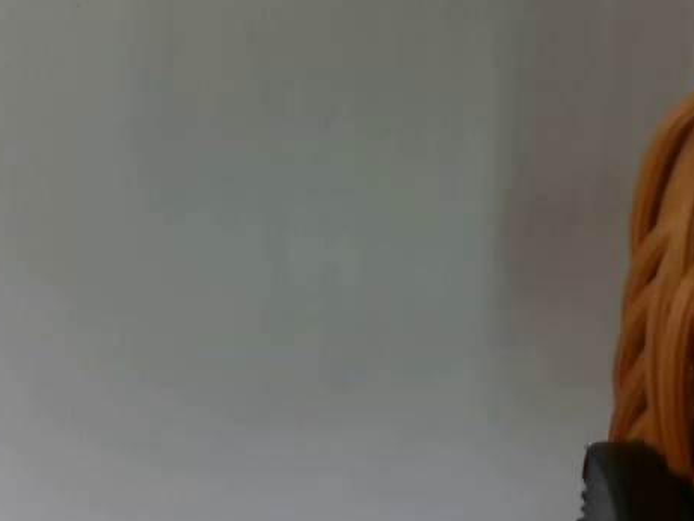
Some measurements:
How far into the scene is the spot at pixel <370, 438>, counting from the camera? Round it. around 10 inches
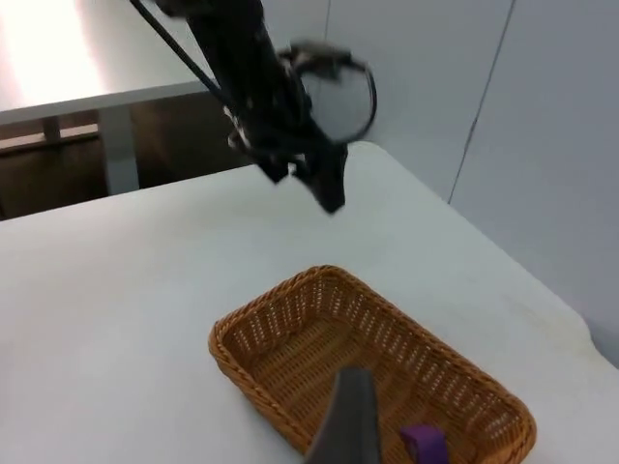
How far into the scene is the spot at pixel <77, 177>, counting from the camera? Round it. around 86 inches
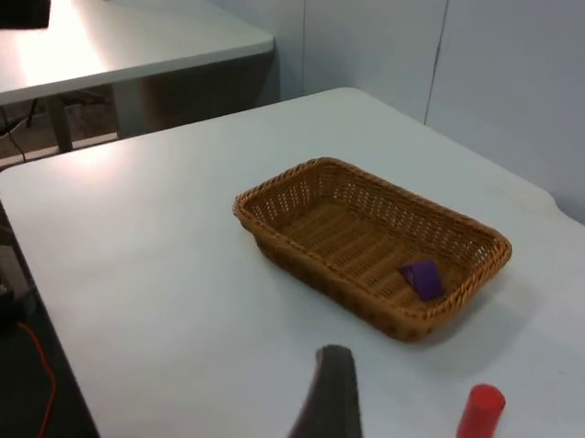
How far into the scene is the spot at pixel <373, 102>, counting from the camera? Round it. around 44 inches
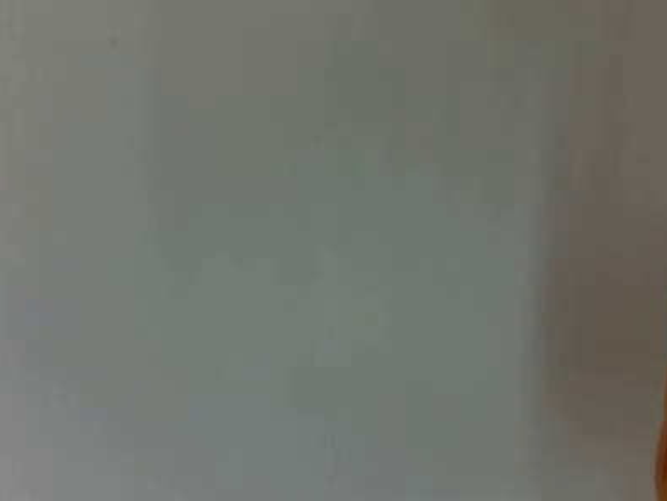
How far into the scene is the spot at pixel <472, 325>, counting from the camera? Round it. around 9 inches
